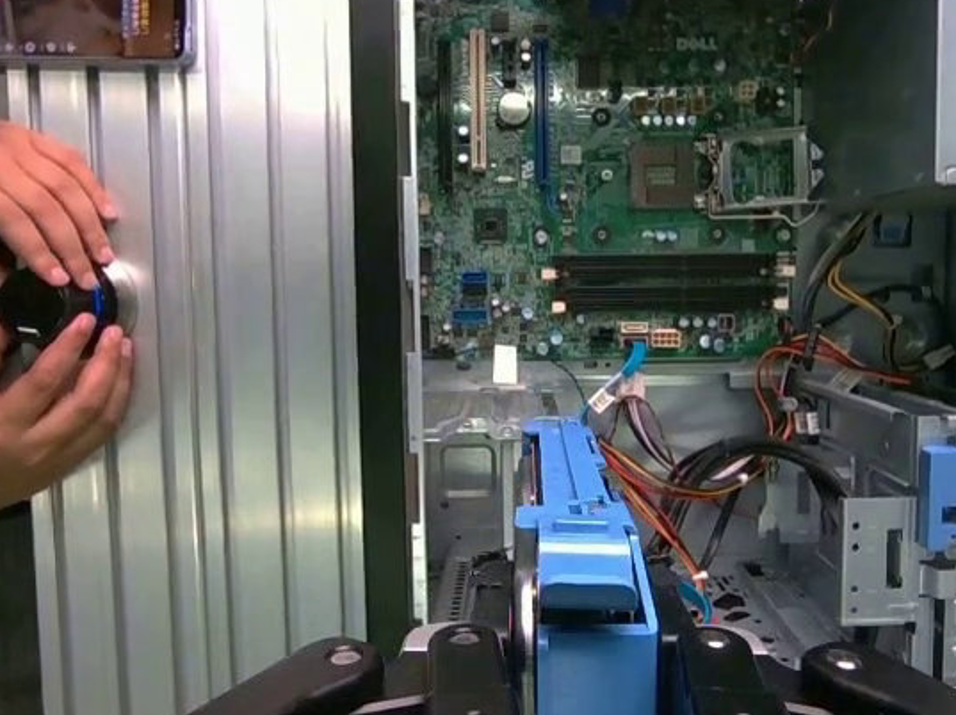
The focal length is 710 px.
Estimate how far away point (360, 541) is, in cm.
48.4
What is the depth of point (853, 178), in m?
0.387
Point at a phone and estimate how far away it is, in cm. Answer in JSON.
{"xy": [66, 0], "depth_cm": 44.7}
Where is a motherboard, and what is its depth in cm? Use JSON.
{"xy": [636, 155], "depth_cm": 44.6}
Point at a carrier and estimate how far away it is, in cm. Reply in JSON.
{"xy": [584, 573], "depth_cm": 12.0}
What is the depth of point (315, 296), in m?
0.474
